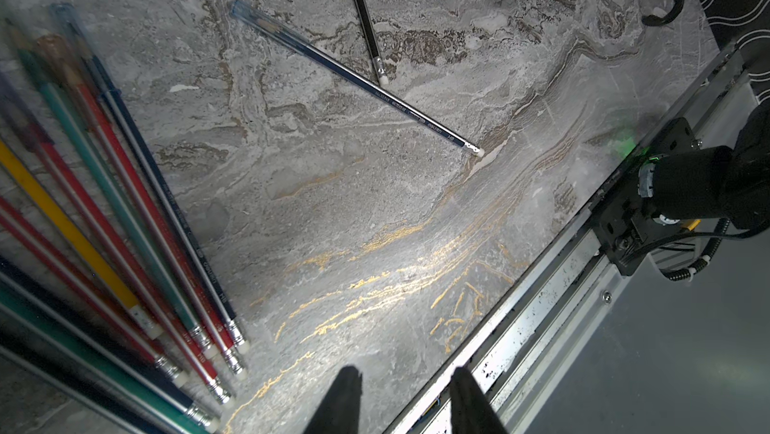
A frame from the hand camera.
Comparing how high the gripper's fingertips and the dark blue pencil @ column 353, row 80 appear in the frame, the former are lower.
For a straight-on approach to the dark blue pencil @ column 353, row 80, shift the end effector 0.04 m to the left and 0.06 m up.
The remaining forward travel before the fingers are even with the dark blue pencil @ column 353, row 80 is 0.18 m.
